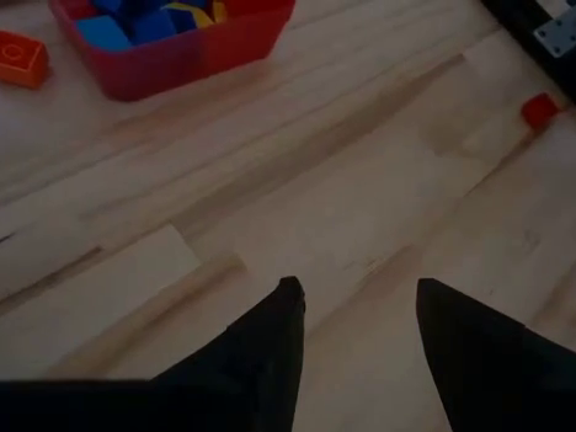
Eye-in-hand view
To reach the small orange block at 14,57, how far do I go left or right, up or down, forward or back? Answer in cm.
Left 25.1 centimeters; up 7.3 centimeters; forward 22.9 centimeters.

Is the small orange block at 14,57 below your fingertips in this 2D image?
No.

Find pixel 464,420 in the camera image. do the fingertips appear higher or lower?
Higher.

